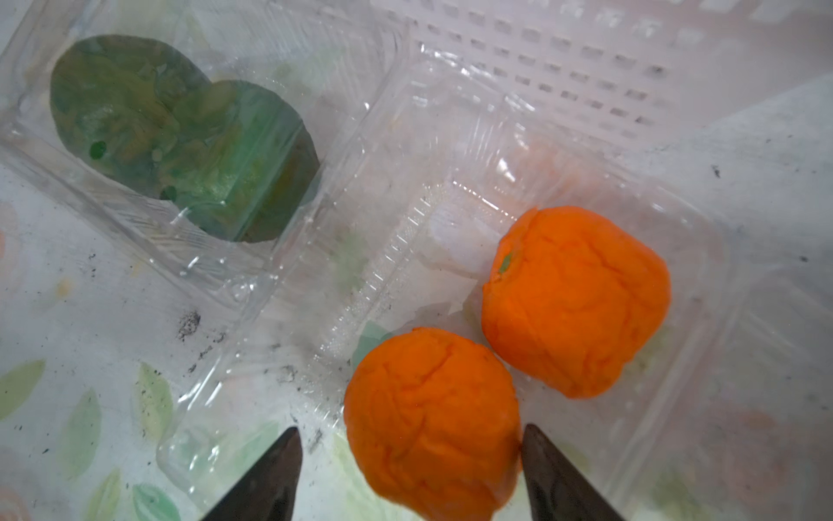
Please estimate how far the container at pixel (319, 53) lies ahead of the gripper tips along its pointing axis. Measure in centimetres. roughly 16.7 centimetres
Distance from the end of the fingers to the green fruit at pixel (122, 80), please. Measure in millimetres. roughly 186 millimetres
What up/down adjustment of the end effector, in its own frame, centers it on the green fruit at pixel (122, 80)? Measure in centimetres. 10.1 centimetres up
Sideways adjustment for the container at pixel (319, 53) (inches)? 2.4 inches to the left
